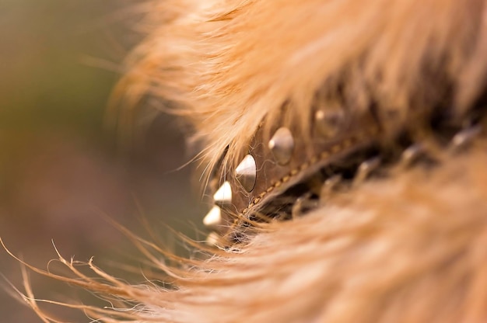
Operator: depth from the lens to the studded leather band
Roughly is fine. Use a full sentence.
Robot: The distance from the camera to the studded leather band comes out to 0.23 m.
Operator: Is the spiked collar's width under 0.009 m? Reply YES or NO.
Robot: NO
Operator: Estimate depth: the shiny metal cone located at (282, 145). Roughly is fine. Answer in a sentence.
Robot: The shiny metal cone located at (282, 145) sits 0.23 m from the camera.
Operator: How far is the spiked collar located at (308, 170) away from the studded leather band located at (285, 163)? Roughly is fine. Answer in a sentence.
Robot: distance from the spiked collar located at (308, 170) to the studded leather band located at (285, 163) is roughly 0.01 m
